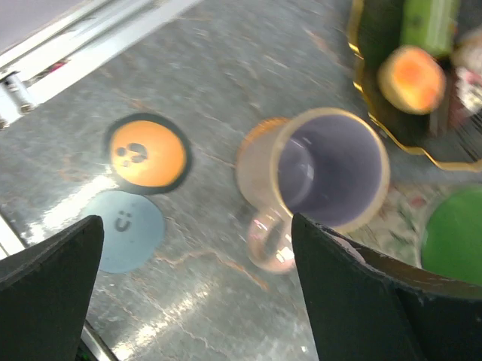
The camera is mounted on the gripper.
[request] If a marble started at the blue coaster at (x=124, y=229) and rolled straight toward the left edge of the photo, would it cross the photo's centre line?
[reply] no
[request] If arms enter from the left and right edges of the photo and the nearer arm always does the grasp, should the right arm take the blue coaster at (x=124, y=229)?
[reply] no
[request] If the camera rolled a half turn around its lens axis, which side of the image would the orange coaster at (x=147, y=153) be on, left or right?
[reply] right
